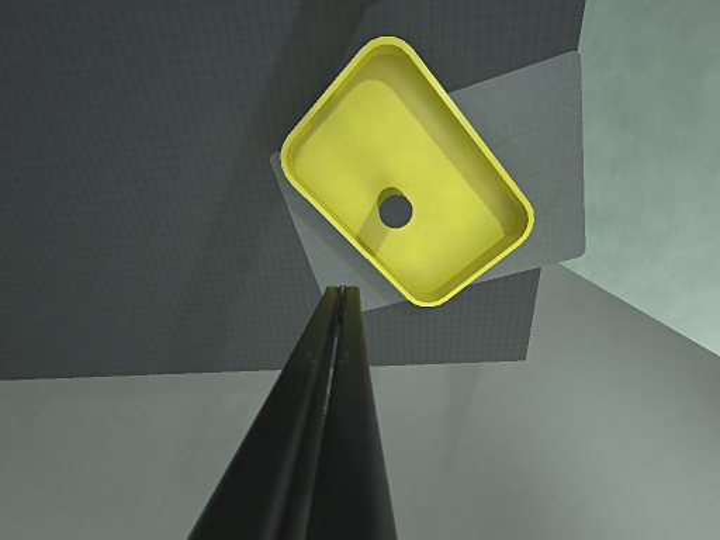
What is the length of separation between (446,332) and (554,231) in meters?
0.214

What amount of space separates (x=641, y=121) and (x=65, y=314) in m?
1.132

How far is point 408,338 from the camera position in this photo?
47.8 cm

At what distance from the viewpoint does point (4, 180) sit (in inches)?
15.88

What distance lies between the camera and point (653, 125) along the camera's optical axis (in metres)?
0.571

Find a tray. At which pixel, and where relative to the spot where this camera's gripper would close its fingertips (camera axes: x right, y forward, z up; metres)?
(412, 156), offset (0.076, 0.225, 0.157)

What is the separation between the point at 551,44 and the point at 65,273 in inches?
28.90

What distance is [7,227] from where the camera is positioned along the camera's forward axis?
42.8cm

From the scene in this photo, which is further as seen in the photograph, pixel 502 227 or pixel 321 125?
pixel 502 227

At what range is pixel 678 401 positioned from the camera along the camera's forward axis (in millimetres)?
1415

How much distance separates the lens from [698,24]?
19.08 inches

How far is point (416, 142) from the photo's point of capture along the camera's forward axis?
36.6cm

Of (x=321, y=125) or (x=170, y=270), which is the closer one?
(x=321, y=125)

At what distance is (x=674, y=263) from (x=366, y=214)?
60.1 cm

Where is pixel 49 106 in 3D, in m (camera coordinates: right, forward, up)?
(-0.391, 0.367, 0.206)

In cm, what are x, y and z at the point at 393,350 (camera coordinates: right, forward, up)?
(5.5, 48.9, -13.6)

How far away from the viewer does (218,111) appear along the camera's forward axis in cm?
36.3

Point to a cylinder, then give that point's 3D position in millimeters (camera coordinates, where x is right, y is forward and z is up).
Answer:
(394, 208), at (37, 317, 67)

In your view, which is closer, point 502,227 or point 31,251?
point 502,227
